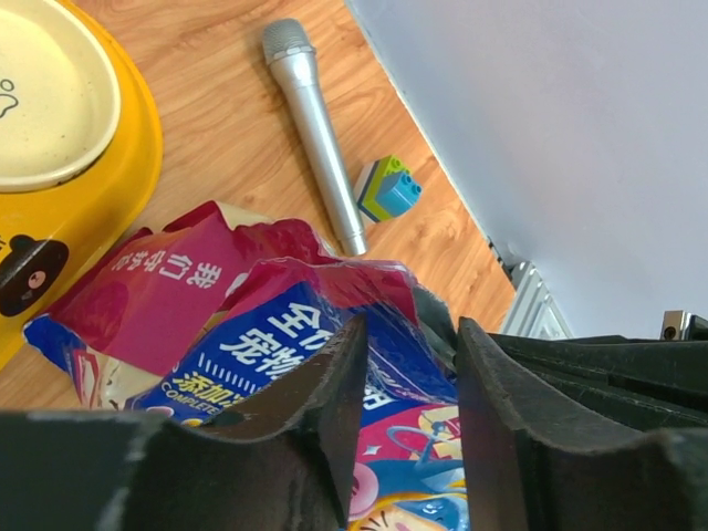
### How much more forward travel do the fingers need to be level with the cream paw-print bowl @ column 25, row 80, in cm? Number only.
20.0

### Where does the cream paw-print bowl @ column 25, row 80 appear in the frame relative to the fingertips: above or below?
Above.

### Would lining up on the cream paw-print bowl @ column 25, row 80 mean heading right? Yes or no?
No.

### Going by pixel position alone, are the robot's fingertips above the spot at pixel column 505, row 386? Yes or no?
Yes.

